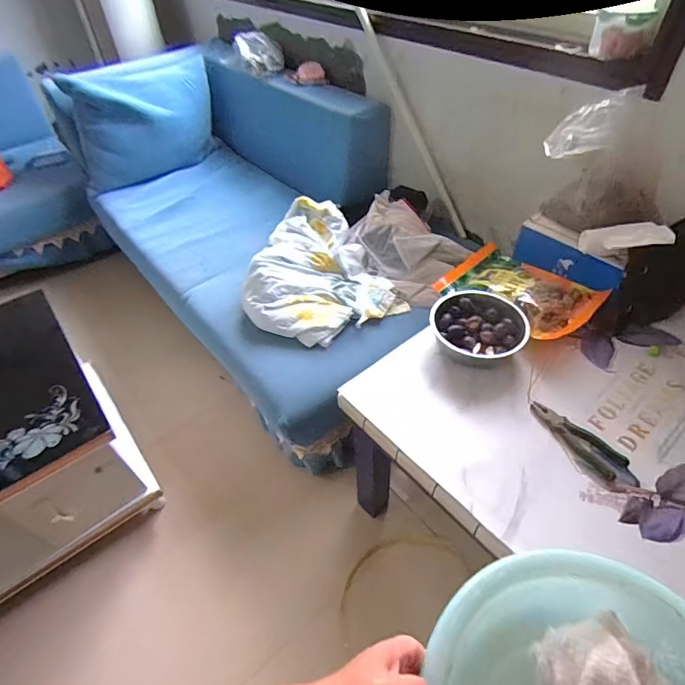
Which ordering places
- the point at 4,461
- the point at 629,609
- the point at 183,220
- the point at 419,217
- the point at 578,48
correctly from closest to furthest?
the point at 629,609 < the point at 4,461 < the point at 578,48 < the point at 419,217 < the point at 183,220

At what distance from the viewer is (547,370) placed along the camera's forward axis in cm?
100.9

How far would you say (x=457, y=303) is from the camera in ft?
3.621

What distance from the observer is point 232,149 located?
2193 millimetres

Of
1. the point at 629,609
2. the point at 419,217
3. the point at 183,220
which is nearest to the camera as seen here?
the point at 629,609

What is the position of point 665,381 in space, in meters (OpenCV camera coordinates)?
(0.726, 0.088, 0.990)

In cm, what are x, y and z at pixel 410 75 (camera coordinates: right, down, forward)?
(23.7, -93.7, 154.4)

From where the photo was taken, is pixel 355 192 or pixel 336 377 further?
pixel 355 192

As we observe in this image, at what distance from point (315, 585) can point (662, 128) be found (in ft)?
4.985

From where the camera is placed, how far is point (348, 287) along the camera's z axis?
54.74 inches

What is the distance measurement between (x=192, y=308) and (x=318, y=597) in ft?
3.121

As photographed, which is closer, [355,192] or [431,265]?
[431,265]

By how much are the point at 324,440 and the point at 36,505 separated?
74.7 cm

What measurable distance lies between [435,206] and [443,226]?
82 mm

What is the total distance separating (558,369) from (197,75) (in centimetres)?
207.6

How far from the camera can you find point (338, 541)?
133.6 cm

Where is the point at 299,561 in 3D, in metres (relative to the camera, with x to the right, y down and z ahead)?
(-0.132, 0.673, 1.355)

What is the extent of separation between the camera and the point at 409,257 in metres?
1.409

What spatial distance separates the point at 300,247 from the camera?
4.610ft

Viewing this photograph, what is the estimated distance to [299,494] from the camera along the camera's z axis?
4.735 ft

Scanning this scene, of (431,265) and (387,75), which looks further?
(387,75)

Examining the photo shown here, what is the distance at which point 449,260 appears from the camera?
4.650ft

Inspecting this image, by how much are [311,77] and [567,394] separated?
1641mm
